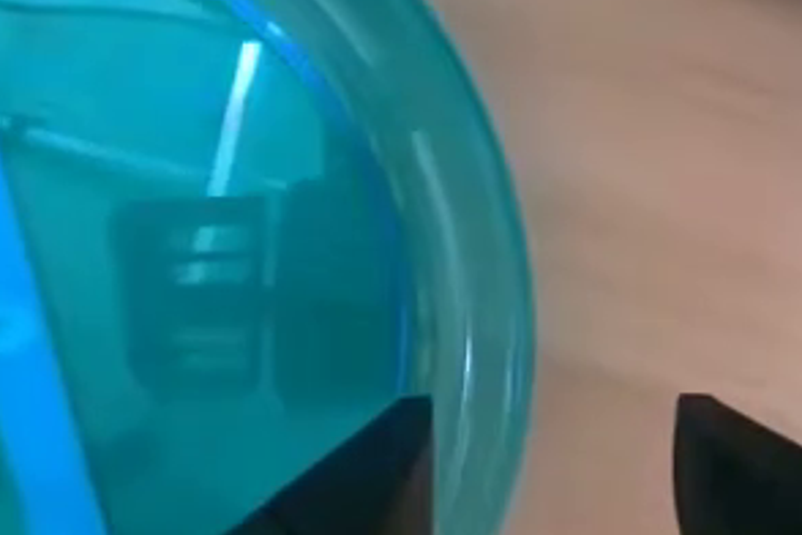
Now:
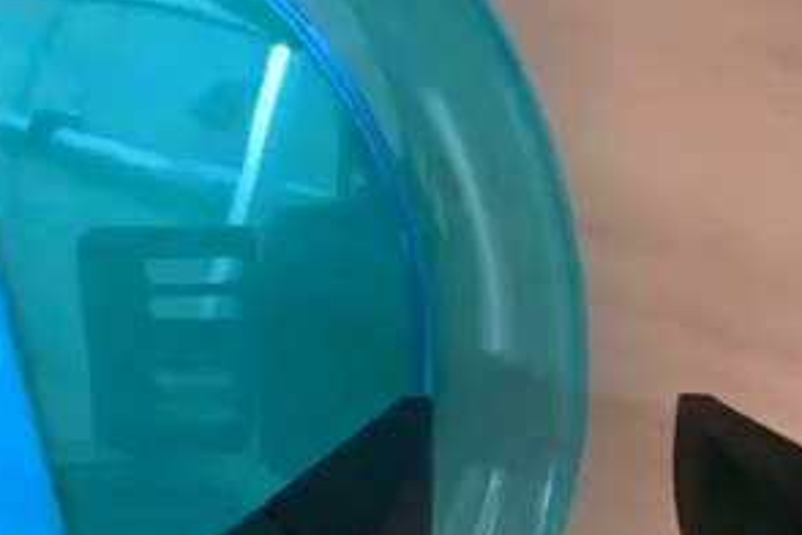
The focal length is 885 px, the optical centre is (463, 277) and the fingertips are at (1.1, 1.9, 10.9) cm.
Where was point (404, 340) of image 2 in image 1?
[377, 310]
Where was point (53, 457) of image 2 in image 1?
[85, 430]
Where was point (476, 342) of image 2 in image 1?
[442, 311]
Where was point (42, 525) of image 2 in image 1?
[79, 495]
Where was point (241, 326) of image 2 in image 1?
[252, 290]
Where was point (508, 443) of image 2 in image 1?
[471, 394]
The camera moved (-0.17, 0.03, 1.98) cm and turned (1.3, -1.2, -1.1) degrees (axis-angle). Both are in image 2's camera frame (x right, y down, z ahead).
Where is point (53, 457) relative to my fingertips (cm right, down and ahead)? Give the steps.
In image 1: (85, 430)
Lens distortion: small
Without the rotation = (85, 430) rotated by (-1.3, 1.2, 1.1) degrees = (102, 442)
Parallax in x = 102 - 53 = 49 px
Pixels from centre = 102 - 463 = -361 px
Depth = (focal length × move right - pixels from centre × move ahead) / parallax = (885 × (-0.17) - (-361) × 1.98) / 49 = (-150.45 - (-714.78)) / 49 = 564.33 / 49 = 11.5 cm
Right of the camera = (x - centre x) × depth / focal length = (53 - 463) × 11.5 / 885 = -5.3 cm
Down from the camera = (y - centre y) × depth / focal length = (457 - 277) × 11.5 / 885 = 2.3 cm
Offset = (right, down, depth) - fingertips = (-5.3, 2.3, 11.5) - (1.1, 1.9, 10.9) = (-6.4, 0.4, 0.6) cm
Between the fingers? no
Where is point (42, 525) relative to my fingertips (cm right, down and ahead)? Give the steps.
In image 1: (79, 495)
Lens distortion: small
Without the rotation = (79, 495) rotated by (-1.3, 1.2, 1.1) degrees = (94, 507)
Parallax in x = 94 - 42 = 52 px
Pixels from centre = 94 - 463 = -369 px
Depth = (focal length × move right - pixels from centre × move ahead) / parallax = (885 × (-0.17) - (-369) × 1.98) / 52 = (-150.45 - (-730.62)) / 52 = 580.17 / 52 = 11.2 cm
Right of the camera = (x - centre x) × depth / focal length = (42 - 463) × 11.2 / 885 = -5.3 cm
Down from the camera = (y - centre y) × depth / focal length = (525 - 277) × 11.2 / 885 = 3.1 cm
Offset = (right, down, depth) - fingertips = (-5.3, 3.1, 11.2) - (1.1, 1.9, 10.9) = (-6.4, 1.2, 0.3) cm
Between the fingers? no
